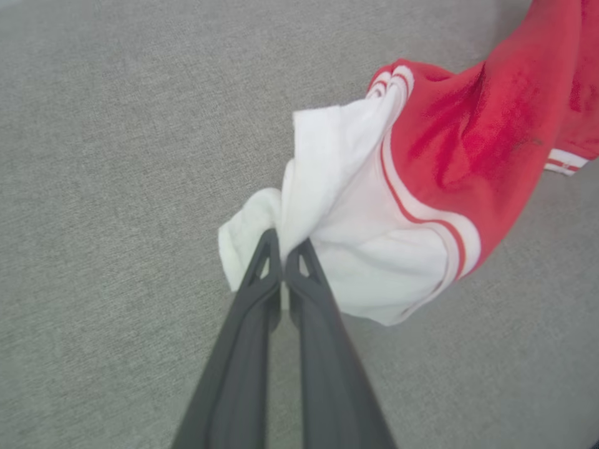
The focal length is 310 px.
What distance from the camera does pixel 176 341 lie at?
160 mm

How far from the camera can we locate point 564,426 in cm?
18.3

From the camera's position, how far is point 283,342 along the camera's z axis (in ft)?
0.541

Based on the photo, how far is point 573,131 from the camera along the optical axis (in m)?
0.207

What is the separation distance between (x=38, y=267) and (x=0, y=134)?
100mm

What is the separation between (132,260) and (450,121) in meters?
0.193

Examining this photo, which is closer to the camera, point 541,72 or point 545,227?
point 541,72

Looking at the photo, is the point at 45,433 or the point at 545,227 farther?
the point at 545,227

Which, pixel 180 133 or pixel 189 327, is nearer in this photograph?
pixel 189 327

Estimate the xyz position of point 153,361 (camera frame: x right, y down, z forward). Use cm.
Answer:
(-7.5, 7.0, 15.6)

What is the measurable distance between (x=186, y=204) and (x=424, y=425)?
184 millimetres

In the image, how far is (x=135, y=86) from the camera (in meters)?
0.207

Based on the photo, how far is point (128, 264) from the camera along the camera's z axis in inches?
6.63

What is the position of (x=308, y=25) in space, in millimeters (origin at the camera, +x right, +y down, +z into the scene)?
(7, -161, 239)

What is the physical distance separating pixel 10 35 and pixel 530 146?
37.1cm

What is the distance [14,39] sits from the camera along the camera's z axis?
22.1 centimetres

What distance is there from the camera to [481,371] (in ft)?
0.587

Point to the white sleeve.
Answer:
(339, 174)
